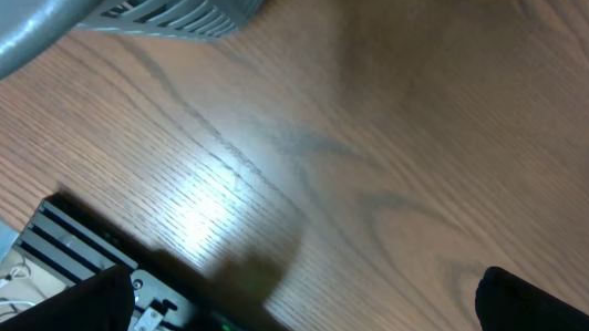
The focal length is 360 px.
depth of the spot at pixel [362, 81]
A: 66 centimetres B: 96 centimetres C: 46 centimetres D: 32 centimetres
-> D
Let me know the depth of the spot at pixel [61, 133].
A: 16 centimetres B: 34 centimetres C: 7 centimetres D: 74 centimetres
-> B
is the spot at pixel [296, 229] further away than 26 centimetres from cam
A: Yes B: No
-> A
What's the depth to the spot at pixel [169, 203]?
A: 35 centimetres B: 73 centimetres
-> A
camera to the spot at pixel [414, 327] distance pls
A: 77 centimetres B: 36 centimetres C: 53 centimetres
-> B
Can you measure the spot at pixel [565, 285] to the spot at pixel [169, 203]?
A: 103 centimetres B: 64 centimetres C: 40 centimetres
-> C
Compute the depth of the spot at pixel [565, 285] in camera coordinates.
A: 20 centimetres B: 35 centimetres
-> B
